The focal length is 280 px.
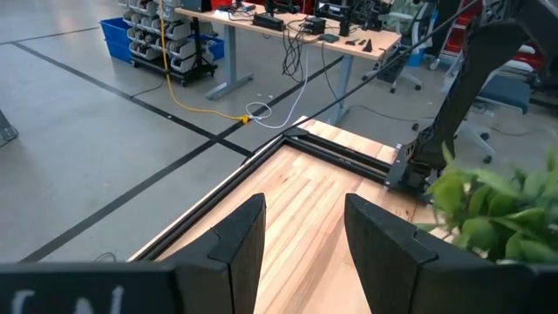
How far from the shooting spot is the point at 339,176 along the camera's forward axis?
749mm

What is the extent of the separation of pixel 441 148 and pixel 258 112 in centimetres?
230.0

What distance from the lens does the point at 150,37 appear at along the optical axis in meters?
3.05

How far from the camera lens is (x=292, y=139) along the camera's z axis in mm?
846

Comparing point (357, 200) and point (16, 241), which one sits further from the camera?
point (16, 241)

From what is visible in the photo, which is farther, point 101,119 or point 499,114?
point 499,114

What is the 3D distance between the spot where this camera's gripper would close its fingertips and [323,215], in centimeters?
54.8

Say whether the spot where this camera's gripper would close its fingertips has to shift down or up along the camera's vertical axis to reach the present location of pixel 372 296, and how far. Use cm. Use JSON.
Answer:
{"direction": "down", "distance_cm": 2.1}

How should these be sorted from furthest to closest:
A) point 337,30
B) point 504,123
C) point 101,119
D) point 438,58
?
1. point 438,58
2. point 504,123
3. point 101,119
4. point 337,30

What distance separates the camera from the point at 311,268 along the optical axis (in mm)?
535

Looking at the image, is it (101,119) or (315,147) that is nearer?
(315,147)

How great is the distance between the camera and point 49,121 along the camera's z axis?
2.39 metres

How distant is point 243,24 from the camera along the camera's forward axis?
2229 mm

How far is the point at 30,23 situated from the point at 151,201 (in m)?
4.58

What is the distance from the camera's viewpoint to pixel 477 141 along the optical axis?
99.91 inches

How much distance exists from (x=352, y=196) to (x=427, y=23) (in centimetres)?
392.0

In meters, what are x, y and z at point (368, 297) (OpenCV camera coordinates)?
(0.027, 0.042, 0.086)

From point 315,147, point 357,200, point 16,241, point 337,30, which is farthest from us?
point 337,30

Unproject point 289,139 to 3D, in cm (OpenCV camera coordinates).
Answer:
(2.3, -6.0, 84.4)

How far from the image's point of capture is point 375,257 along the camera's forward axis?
0.08 m

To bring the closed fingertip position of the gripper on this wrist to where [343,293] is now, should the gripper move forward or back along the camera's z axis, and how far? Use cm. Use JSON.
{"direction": "forward", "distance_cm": 39.0}

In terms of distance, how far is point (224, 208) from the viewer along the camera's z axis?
25.07 inches

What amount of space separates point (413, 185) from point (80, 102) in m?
3.06

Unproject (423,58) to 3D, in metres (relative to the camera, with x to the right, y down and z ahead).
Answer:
(2.114, -1.519, 4.172)

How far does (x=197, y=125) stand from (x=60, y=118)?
3.873 ft

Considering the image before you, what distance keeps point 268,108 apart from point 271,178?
221.1cm

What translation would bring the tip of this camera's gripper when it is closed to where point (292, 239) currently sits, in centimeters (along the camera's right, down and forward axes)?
(1.3, 14.5, 47.3)
